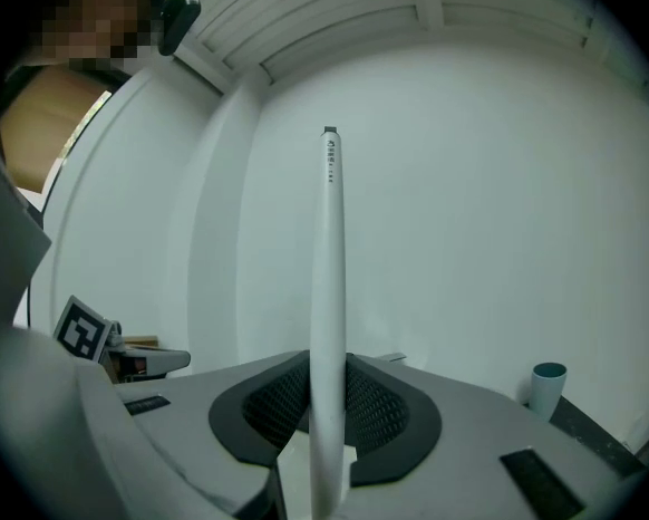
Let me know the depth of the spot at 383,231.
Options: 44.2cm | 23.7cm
44.2cm
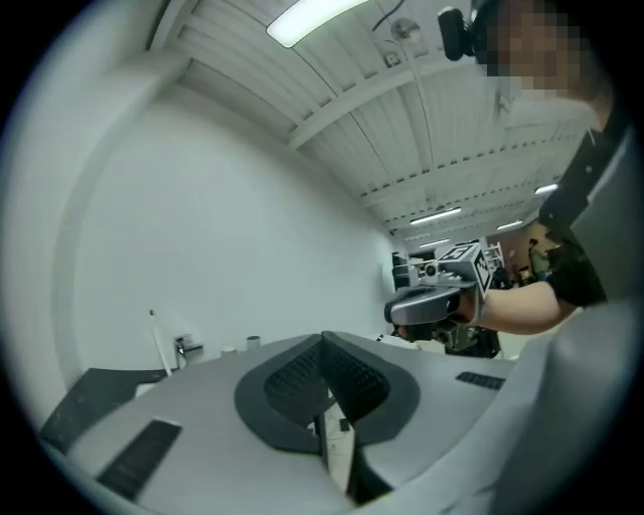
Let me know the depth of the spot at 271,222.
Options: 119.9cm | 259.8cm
119.9cm
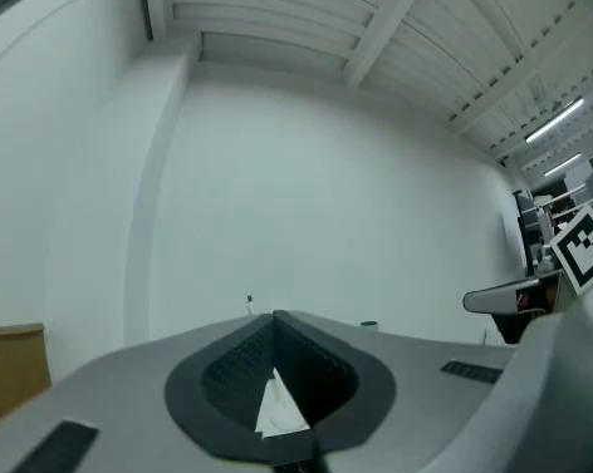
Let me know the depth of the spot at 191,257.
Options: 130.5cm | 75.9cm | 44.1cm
75.9cm
